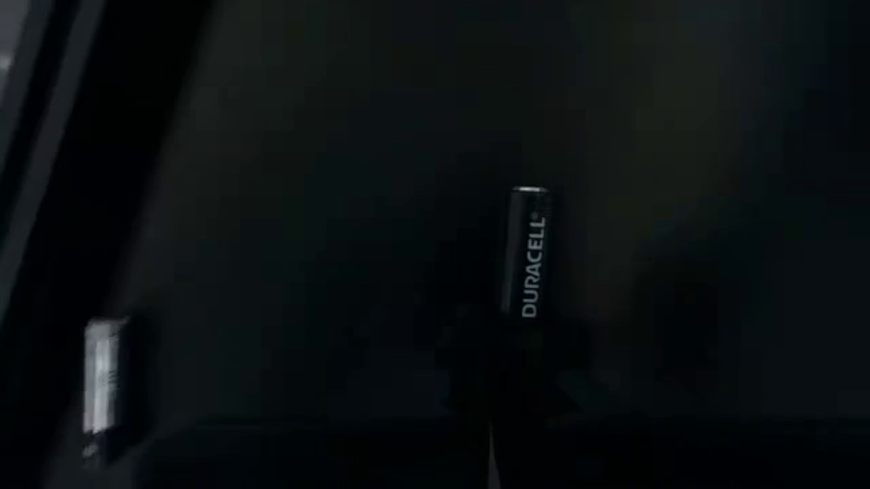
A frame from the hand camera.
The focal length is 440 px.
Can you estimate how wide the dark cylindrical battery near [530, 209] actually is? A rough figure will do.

About 1 cm.

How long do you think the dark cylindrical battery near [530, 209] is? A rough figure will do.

About 3 cm.

